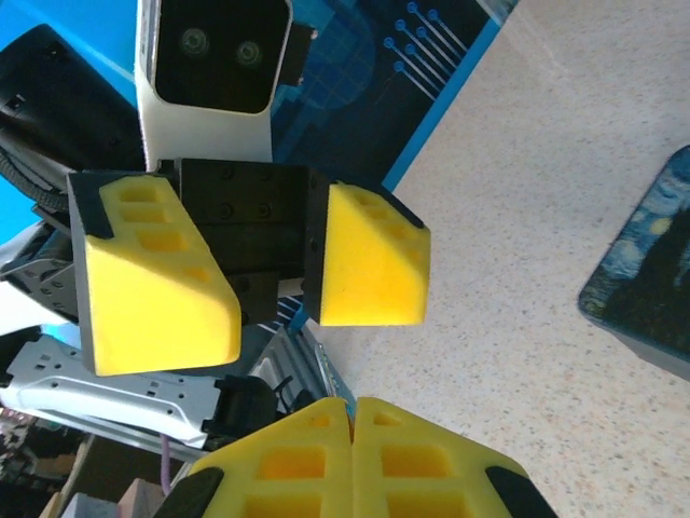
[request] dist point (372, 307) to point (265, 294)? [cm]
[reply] 5.4 cm
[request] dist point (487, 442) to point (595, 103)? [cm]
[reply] 37.2 cm
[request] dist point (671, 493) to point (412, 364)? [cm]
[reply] 26.0 cm
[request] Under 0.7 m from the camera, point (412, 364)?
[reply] Yes
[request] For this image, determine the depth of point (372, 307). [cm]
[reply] 14.6 cm
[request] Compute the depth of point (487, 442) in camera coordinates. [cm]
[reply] 35.4 cm
